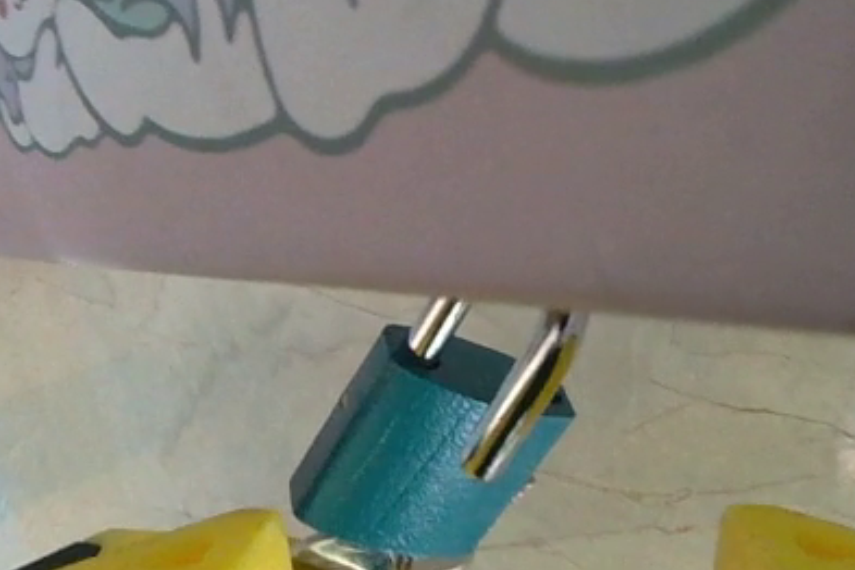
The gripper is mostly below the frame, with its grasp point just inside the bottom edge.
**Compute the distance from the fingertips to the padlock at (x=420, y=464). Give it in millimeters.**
13 millimeters

